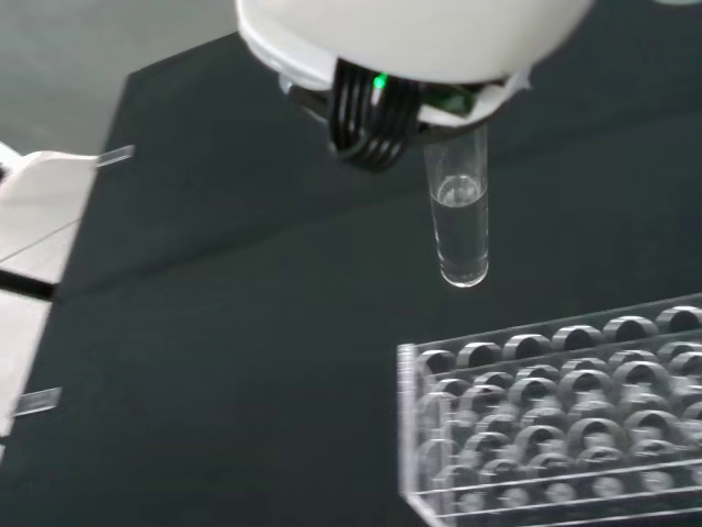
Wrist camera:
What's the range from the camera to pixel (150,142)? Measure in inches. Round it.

Estimated at 28in.

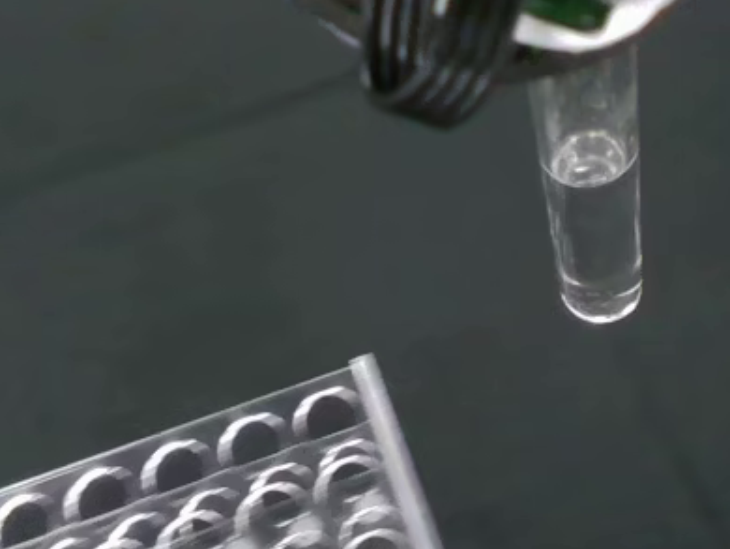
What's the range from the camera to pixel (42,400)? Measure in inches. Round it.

Estimated at 18in.

